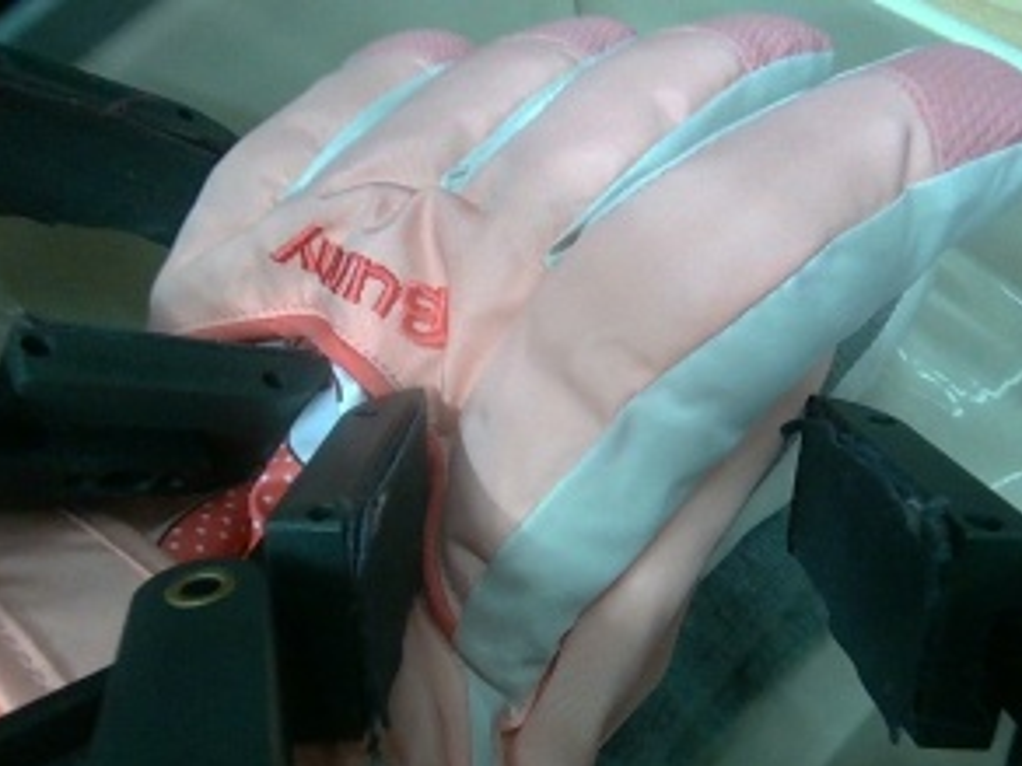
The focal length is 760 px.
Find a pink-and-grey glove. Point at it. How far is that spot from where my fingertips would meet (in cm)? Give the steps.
Where the fingertips would meet: at (598, 463), depth ≈ 11.2 cm
Pink-and-grey glove: at (579, 222), depth ≈ 8.2 cm
Forward = object depth - fingertip depth = 8.2 - 11.2 = -3.0 cm
Right of the fingertips ≈ -0.4 cm
Down from the fingertips ≈ -2.8 cm
Total distance = √(forward² + right² + down²) = √((-3.0)² + (-0.4)² + (-2.8)²) = 4.1 cm
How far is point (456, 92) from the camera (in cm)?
10.1
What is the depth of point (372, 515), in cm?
6.8
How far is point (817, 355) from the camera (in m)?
0.08
